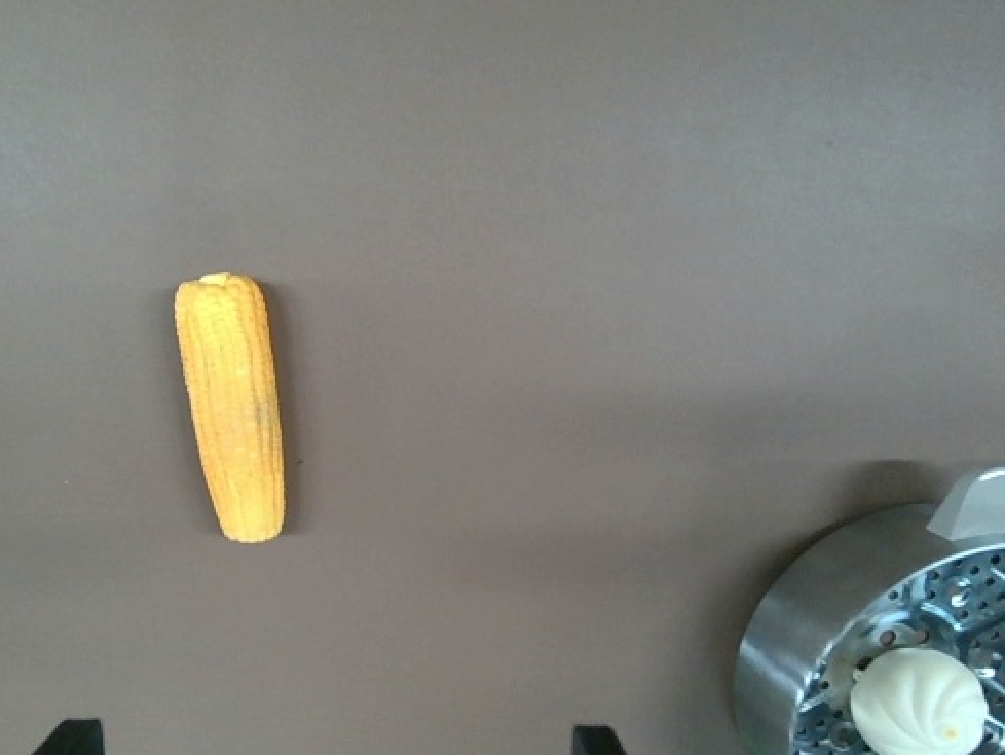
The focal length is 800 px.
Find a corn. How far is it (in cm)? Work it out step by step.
Position in the image: (220, 321)
Edge pixels: (213, 274), (257, 542)
Size in pixels = √((257 - 213)² + (542 - 274)²) = 272 px
Actual size ≈ 15.5 cm
Depth = focal length · actual size / size in pixels = 800 · 15.5 / 272 = 45.6 cm
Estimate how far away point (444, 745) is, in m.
0.546
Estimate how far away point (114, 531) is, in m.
0.500
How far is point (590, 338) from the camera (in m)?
0.479
